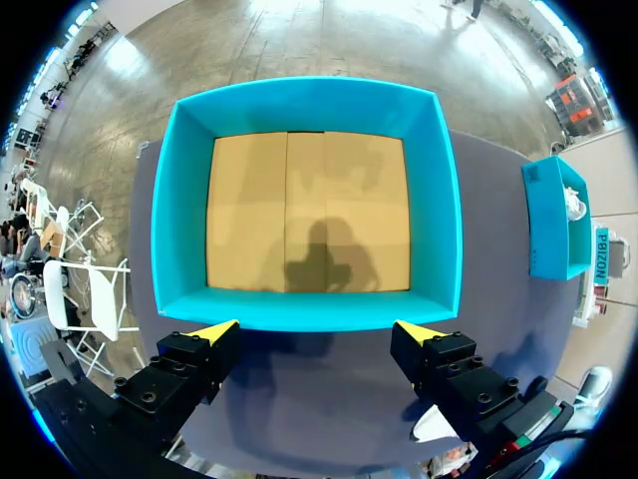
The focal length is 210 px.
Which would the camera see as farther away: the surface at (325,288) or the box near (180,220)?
the surface at (325,288)
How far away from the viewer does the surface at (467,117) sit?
about 1111 mm
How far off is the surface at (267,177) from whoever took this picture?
about 337 mm
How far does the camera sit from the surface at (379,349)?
about 344 mm
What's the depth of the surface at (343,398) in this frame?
about 343 mm
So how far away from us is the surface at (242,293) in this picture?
about 312 mm
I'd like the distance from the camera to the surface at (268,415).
about 342 mm
